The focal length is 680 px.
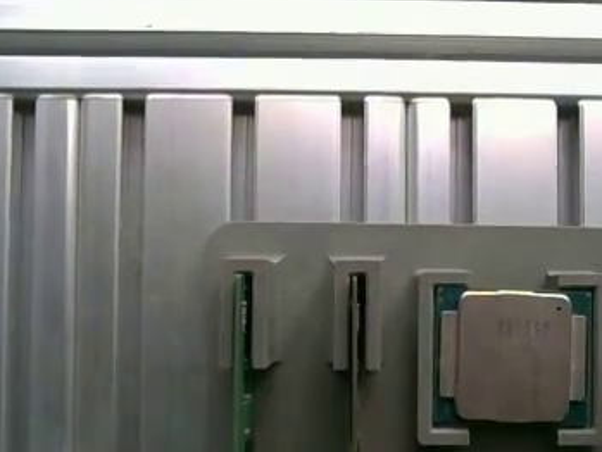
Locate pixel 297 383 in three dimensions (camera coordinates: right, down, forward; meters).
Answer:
(-0.001, 0.055, 0.234)

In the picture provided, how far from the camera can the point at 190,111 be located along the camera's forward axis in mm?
255

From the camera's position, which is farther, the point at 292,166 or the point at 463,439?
the point at 292,166

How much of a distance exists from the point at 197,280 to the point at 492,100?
0.414 ft

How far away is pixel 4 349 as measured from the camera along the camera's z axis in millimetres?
248

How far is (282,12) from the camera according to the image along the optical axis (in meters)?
0.259

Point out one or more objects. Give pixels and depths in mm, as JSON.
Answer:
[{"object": "processor chip", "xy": [513, 356], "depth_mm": 217}, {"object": "ram", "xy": [354, 414], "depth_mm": 217}]

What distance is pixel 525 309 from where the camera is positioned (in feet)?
0.719

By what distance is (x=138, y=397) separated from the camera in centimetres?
24.3

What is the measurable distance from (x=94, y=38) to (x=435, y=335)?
0.539ft

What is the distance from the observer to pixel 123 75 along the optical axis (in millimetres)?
259

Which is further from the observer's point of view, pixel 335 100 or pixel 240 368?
pixel 335 100

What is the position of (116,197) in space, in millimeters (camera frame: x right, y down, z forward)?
(-66, -10, 253)

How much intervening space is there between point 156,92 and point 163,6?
0.032 m

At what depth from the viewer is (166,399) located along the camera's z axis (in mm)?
240

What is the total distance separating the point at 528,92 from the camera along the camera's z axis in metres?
0.251

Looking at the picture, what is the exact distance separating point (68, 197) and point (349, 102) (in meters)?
0.108

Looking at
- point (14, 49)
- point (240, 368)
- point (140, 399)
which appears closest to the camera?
point (240, 368)
